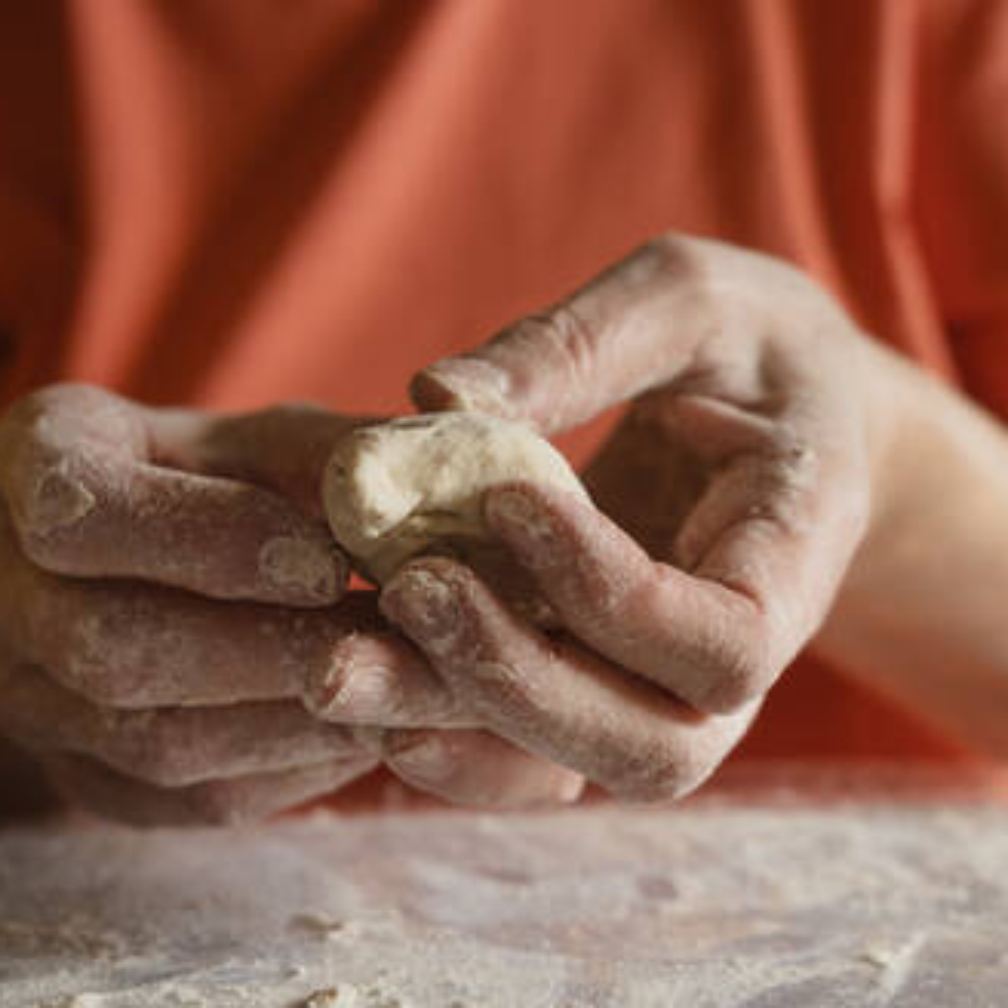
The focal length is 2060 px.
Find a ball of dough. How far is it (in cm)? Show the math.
Position in the image: (437, 493)
Endpoints: (324, 490), (585, 496)
Apparent size = sqrt((585 - 324)^2 + (496 - 490)^2) = 261 px
Actual size ≈ 4.5 cm
Depth = focal length * actual size / apparent size = 2060 * 4.5 / 261 = 35.5 cm
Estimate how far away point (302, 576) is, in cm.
36.0
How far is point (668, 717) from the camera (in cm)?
36.0
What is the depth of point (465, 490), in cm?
35.4
